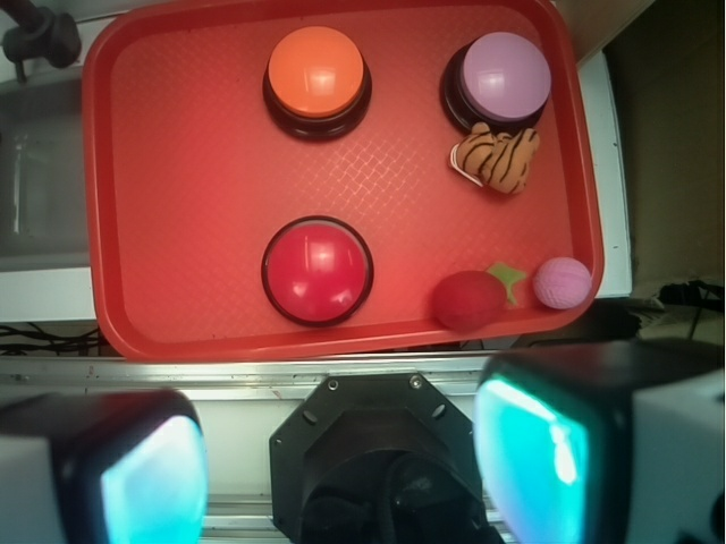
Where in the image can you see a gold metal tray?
I can't find the gold metal tray in this picture.
Give the pixel coordinates of the tray.
[182, 171]
how far away is the point at [456, 317] from the camera in this shot
27.6 centimetres
